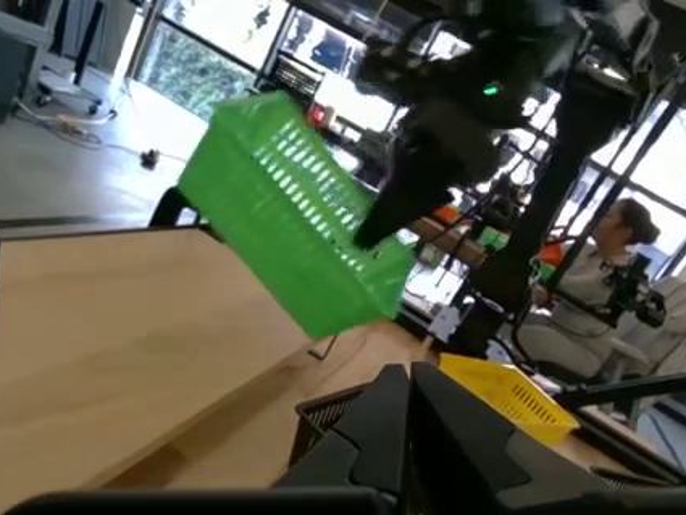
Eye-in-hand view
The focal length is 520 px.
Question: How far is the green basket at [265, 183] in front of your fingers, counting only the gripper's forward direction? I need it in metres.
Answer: 0.239 m

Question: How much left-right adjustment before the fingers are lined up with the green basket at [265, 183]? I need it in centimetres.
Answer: left by 7.0 cm

